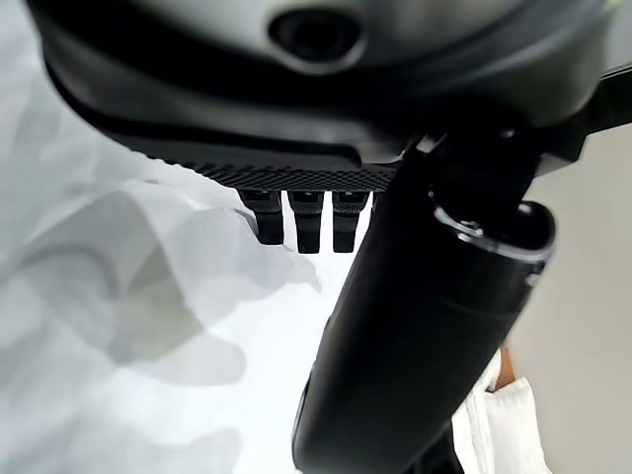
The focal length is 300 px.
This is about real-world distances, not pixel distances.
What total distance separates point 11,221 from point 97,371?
0.08 metres

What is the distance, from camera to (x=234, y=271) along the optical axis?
15.2 centimetres

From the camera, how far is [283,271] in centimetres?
18.3

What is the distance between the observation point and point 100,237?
0.406ft

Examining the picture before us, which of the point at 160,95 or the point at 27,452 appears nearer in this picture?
the point at 160,95

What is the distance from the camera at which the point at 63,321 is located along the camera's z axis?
11.7 cm

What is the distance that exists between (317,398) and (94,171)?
13.5 centimetres

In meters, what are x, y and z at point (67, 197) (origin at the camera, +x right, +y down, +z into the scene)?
(-0.113, -0.022, 0.128)

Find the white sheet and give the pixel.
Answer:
(128, 295)

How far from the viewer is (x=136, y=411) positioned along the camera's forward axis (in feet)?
0.38

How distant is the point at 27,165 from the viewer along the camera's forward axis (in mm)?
136

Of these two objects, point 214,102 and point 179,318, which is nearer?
point 214,102

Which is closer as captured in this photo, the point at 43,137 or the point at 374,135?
the point at 374,135

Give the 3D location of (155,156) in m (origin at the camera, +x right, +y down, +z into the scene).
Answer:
(-0.039, -0.021, 0.068)

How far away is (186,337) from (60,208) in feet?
0.25

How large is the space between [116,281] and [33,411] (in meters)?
0.06

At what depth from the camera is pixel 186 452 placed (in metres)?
0.12

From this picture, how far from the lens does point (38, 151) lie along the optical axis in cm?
13.7
